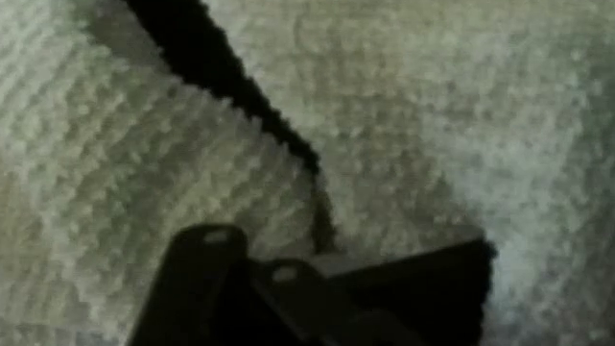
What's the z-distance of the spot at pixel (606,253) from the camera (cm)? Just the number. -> 11.3
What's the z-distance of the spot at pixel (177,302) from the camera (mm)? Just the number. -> 109
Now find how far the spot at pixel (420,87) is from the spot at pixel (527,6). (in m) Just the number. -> 0.023
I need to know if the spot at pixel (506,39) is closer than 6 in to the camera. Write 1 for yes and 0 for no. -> 1
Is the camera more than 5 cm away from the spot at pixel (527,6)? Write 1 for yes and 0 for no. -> 1
